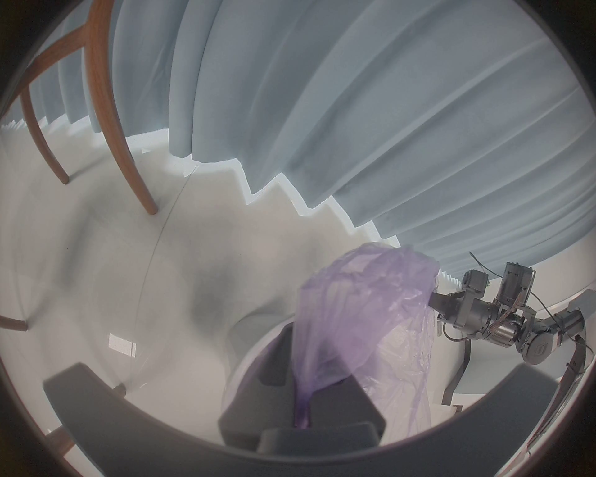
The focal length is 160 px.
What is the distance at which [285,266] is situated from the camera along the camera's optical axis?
44.4cm

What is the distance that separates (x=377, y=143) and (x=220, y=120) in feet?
1.14

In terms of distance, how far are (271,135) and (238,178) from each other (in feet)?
0.69

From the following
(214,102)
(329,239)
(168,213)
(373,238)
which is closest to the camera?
(214,102)

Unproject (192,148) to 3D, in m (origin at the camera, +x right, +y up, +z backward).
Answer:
(-0.269, 0.232, -0.334)

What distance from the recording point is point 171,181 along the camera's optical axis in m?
0.35

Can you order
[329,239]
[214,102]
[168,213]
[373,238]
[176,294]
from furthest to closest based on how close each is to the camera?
[373,238]
[329,239]
[168,213]
[176,294]
[214,102]

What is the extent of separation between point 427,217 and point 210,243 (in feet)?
2.34

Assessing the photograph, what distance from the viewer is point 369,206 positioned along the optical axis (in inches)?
20.67

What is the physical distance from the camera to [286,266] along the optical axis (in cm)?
44.6

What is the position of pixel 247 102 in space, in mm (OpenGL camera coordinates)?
(-111, 301, -281)

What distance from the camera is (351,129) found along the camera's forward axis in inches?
12.40

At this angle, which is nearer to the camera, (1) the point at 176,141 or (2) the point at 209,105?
(2) the point at 209,105

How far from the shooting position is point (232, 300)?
347 mm

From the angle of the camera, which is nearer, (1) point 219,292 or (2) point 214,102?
(2) point 214,102

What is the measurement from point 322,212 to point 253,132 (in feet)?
1.18

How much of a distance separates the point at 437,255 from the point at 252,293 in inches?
45.24

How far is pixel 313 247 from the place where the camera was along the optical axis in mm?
516

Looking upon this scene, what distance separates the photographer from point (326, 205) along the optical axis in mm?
617

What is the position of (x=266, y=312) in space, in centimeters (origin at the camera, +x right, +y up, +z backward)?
(-7.9, -18.4, -38.0)

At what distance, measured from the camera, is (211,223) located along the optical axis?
0.38 meters

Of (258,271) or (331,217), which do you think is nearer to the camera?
(258,271)

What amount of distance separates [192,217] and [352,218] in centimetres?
53.4
